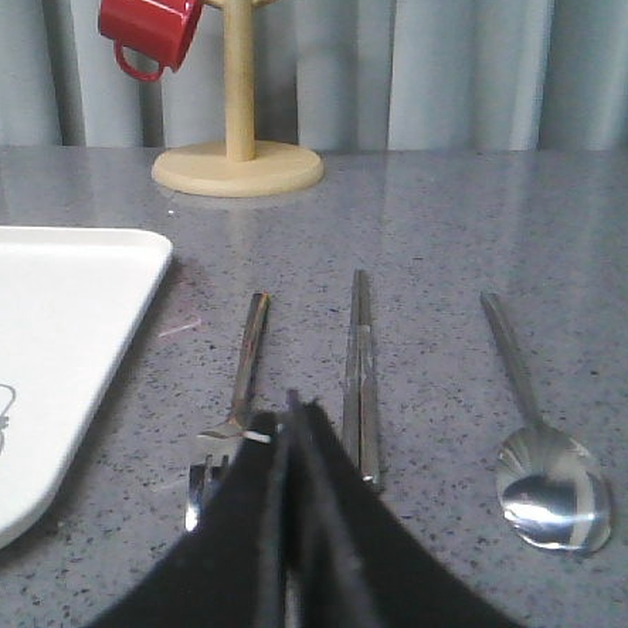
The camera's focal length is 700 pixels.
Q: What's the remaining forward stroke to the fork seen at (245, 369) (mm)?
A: 177 mm along the approach axis.
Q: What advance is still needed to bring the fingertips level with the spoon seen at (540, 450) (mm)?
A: About 122 mm.
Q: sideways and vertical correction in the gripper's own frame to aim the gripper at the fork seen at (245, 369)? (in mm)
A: It's 18 mm left and 79 mm down.
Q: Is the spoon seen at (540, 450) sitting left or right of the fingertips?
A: Right, that's it.
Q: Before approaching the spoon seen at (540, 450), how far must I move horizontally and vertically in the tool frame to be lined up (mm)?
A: You'd move 93 mm right and 81 mm down.
